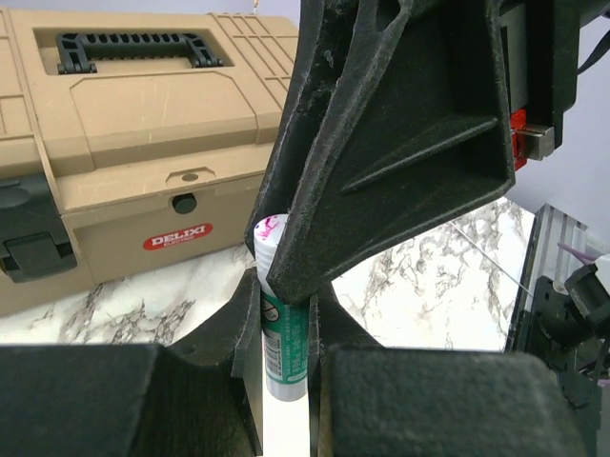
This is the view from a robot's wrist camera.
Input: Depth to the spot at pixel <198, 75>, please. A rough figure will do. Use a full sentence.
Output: The range from the camera to the spot at pixel <198, 75> is 36 centimeters.
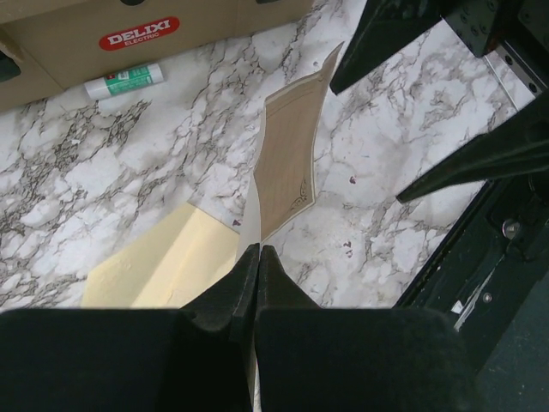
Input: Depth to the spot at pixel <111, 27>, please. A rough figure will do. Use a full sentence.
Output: The range from the camera to the spot at pixel <111, 27> is 30 centimeters.
